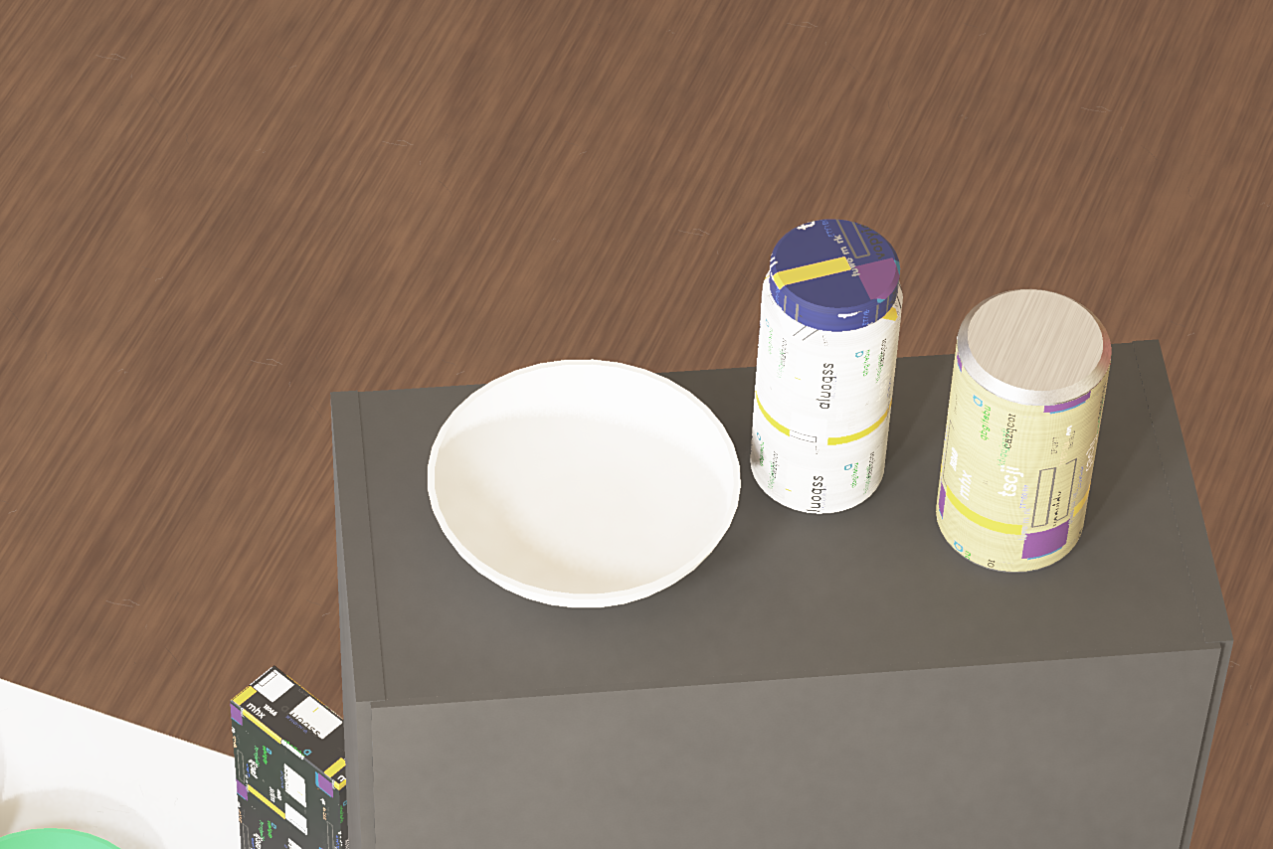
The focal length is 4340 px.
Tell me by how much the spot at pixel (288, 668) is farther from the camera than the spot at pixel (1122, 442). 1.50 metres.
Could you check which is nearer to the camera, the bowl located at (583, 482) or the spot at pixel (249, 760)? The bowl located at (583, 482).
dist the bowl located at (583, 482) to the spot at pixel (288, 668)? 1.55 metres.
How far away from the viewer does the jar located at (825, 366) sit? 1.86 metres.
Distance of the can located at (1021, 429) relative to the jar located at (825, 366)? 0.09 metres.
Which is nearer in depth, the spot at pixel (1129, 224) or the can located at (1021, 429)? The can located at (1021, 429).
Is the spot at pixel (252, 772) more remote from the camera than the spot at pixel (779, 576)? Yes.
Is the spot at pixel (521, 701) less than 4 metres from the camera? Yes.
